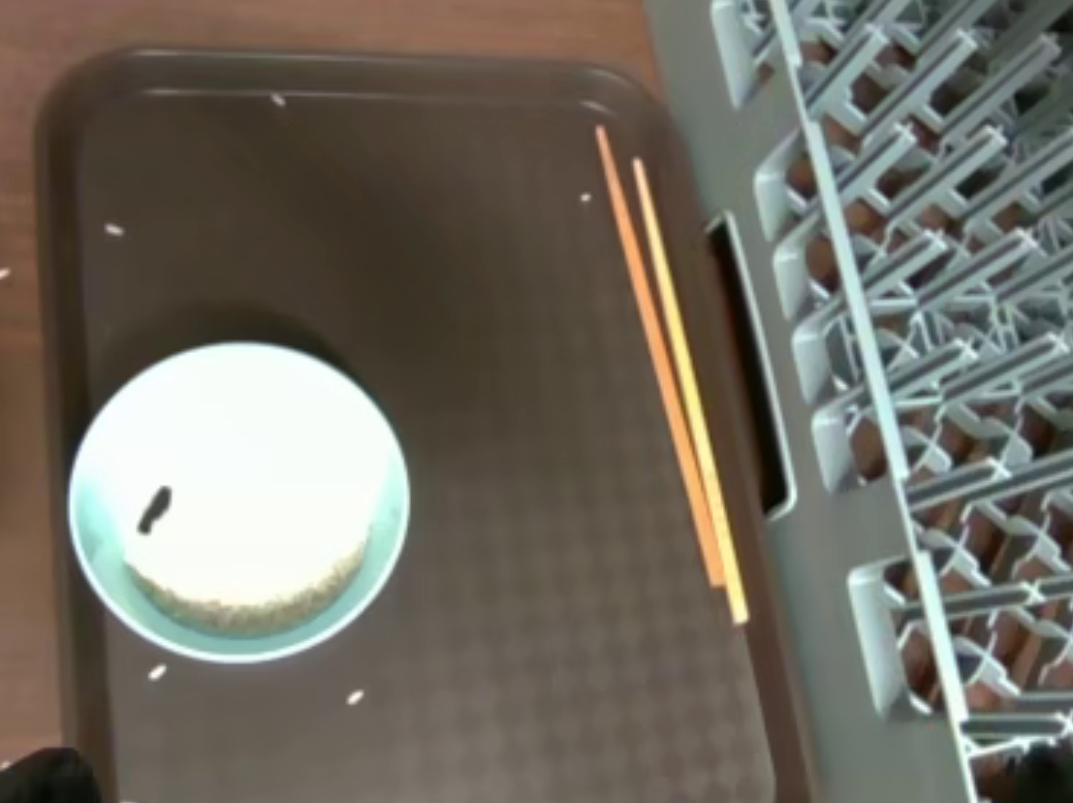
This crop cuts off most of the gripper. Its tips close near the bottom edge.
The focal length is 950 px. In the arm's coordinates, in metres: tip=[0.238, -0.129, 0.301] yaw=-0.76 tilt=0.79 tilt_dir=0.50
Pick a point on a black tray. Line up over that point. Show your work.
Black tray: pixel (312, 202)
Spot straight below the gripper: (321, 756)
Gap right in the image ≈ -0.023 m
Gap up in the image ≈ 0.243 m
Image right, in the arm's axes = (cos(yaw), sin(yaw)) = (cos(-0.76), sin(-0.76)) = (0.725, -0.689)
Image up, in the arm's axes = (-sin(yaw), cos(yaw)) = (0.689, 0.725)
Move = gap right * image right + gap up * image up = -0.023 * (0.725, -0.689) + 0.243 * (0.689, 0.725) = (0.151, 0.192) m
New position = tip + move = (0.238, -0.129) + (0.151, 0.192) = (0.389, 0.063) m
Distance to move = sqrt(0.151^2 + 0.192^2) = 0.244 m
Already lined up (within 0.02 m)? 0.244 >= 0.02, so no
